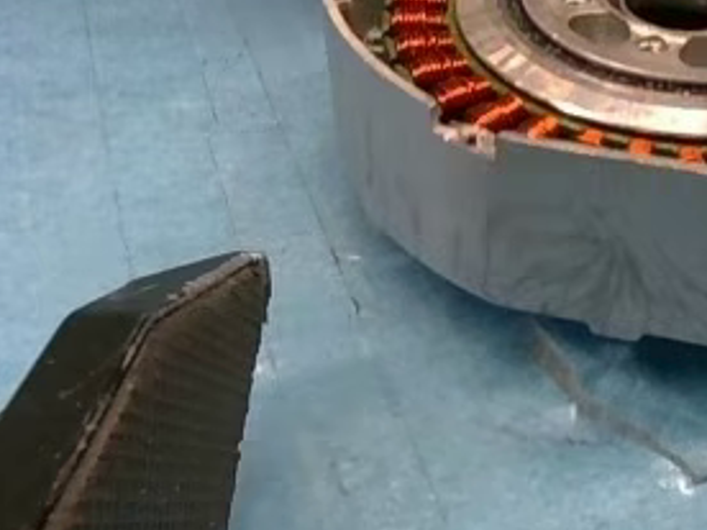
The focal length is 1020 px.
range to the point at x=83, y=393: 7.5 centimetres
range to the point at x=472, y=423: 11.6 centimetres
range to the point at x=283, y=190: 14.8 centimetres
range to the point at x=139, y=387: 7.7 centimetres
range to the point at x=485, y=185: 10.3 centimetres
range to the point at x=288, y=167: 15.1 centimetres
